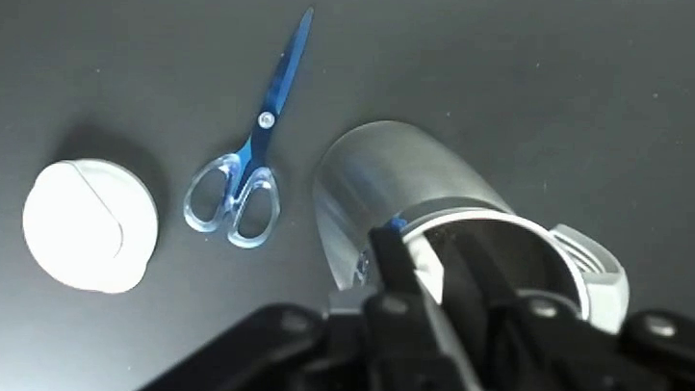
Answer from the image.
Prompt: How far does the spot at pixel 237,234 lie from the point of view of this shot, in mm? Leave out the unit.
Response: 475

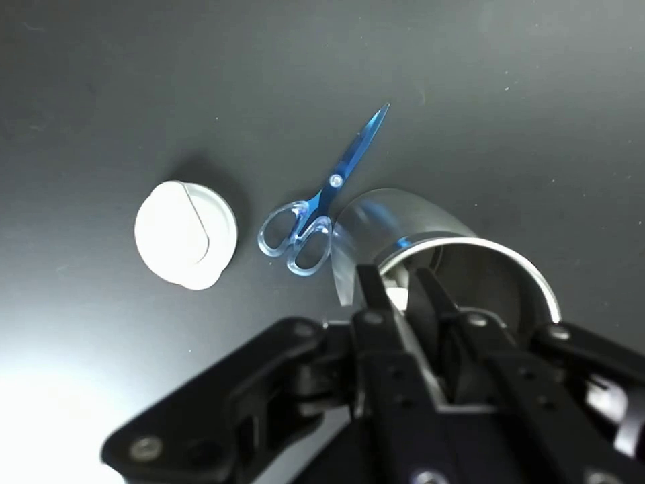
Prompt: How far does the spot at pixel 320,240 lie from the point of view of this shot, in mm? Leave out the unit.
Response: 428

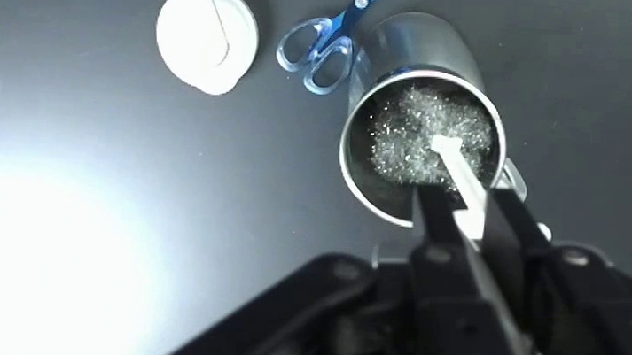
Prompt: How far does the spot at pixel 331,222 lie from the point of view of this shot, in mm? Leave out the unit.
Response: 609

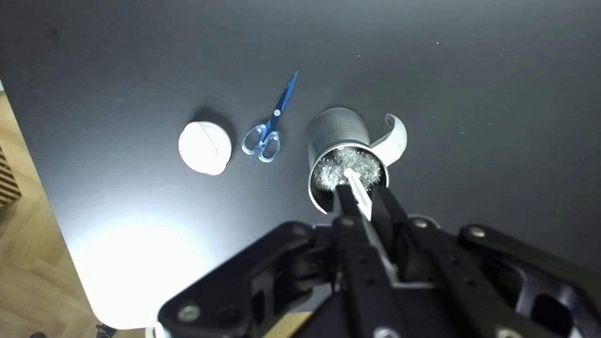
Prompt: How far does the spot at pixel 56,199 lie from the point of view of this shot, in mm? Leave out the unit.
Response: 631

